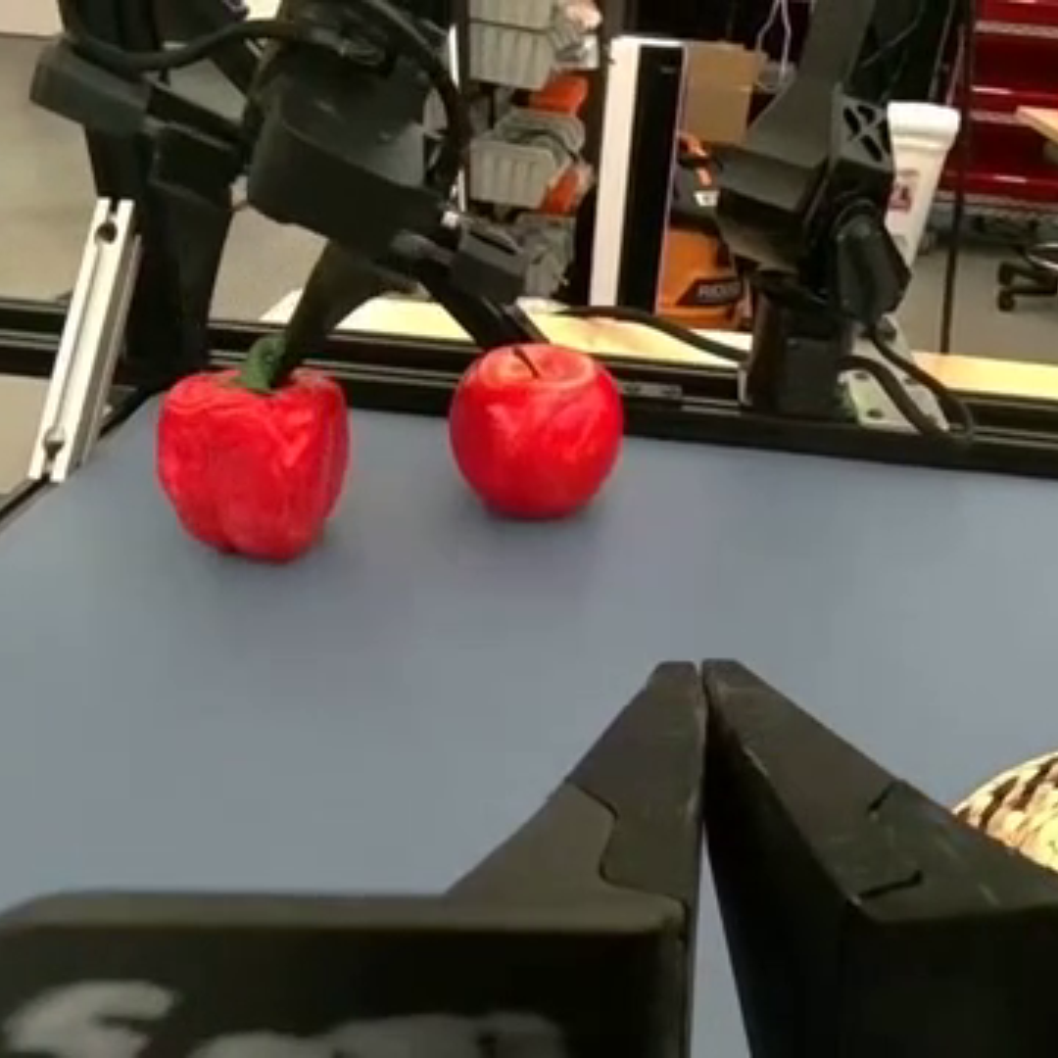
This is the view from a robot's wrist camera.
Q: Counting items across the picture from one side, which side, right or left, should you count from for the red apple at pixel <536, 412> to be counted after the pepper at pixel <251, 430>?
A: Left.
Q: Cropping away the half of the image with the pepper at pixel <251, 430>, which half would be kept, left or right?
A: Right.
